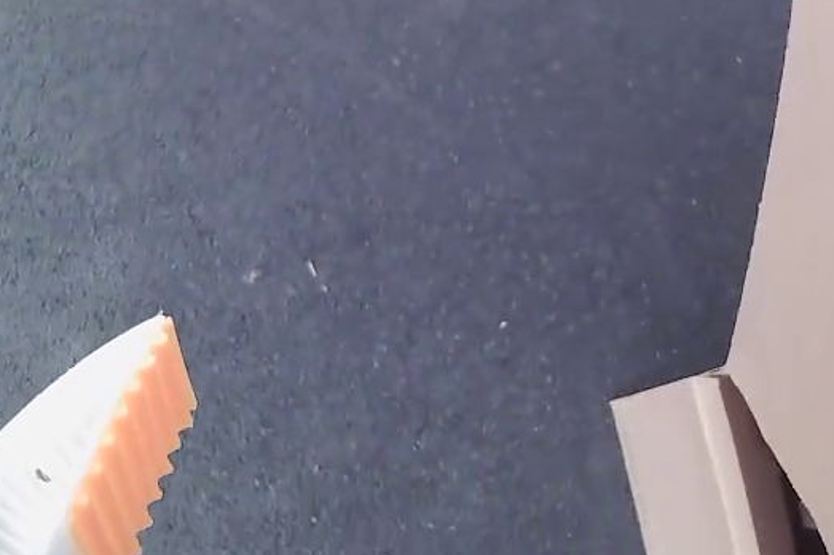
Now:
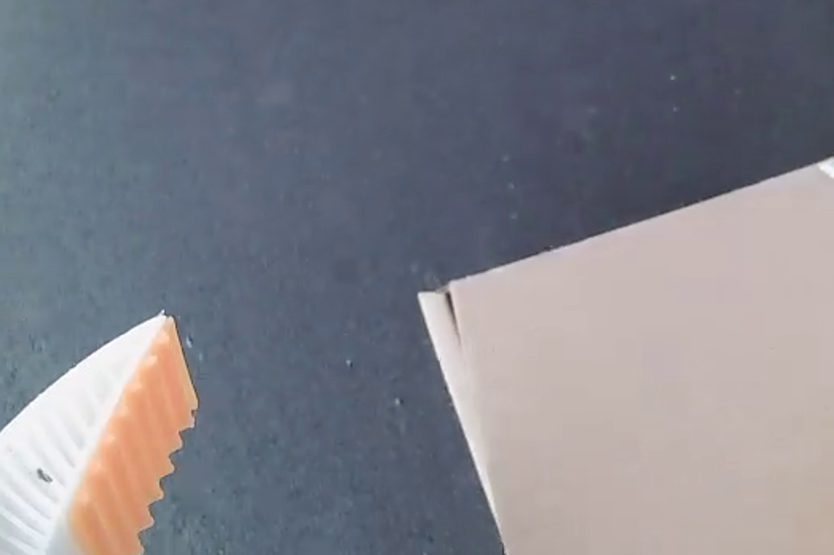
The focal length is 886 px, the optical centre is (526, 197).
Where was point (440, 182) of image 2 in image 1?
[622, 141]
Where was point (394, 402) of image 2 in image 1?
[546, 368]
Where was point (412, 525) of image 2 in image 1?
[545, 502]
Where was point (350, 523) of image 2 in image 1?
[477, 492]
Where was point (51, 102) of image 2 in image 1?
out of view
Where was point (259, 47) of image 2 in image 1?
out of view
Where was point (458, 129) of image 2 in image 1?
[644, 90]
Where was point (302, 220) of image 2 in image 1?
[464, 145]
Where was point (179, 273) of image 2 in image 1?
[305, 172]
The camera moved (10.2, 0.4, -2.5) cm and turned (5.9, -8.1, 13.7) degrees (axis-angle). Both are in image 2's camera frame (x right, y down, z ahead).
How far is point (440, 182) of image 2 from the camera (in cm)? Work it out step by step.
Match in image 1: (622, 141)
Lens distortion: small
With the camera's turn undone = (622, 141) rotated by (-5.9, 8.1, -13.7) degrees = (744, 195)
Disparity in x = 744 − 440 = 304 px
Pixels from centre = 744 − 526 = 218 px
Depth = (focal length × move right − pixels from centre × move ahead) ÷ disparity = (886 × 10.2 − 218 × (-2.5)) ÷ 304 = (9037.2 − (-545)) ÷ 304 = 9582.2 ÷ 304 = 31.5 cm
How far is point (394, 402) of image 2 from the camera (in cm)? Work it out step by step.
Match in image 1: (546, 368)
Lens distortion: small
With the camera's turn undone = (546, 368) rotated by (-5.9, 8.1, -13.7) degrees = (727, 442)
Disparity in x = 727 − 394 = 333 px
Pixels from centre = 727 − 526 = 201 px
Depth = (focal length × move right − pixels from centre × move ahead) ÷ disparity = (886 × 10.2 − 201 × (-2.5)) ÷ 333 = (9037.2 − (-502.5)) ÷ 333 = 9539.7 ÷ 333 = 28.6 cm
